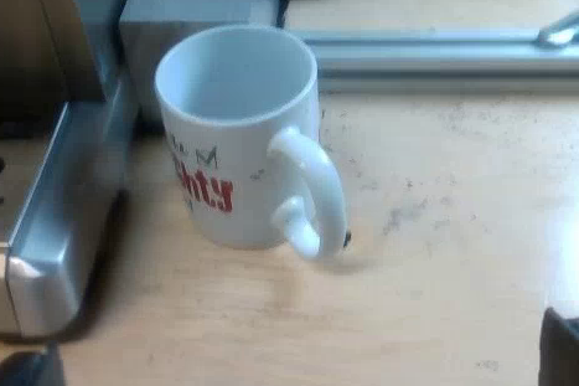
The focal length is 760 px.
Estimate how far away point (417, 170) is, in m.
0.46
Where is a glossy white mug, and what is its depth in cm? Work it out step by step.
Position in the image: (236, 87)
Endpoints: (225, 27), (271, 245)
Size in the image = √((271 − 225)² + (245 − 27)²) = 223 px
Physical size ≈ 12.1 cm
Distance = focal length × physical size / size in the image = 760 × 12.1 / 223 = 41.2 cm
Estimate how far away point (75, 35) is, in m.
0.40
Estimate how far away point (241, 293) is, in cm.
40.4
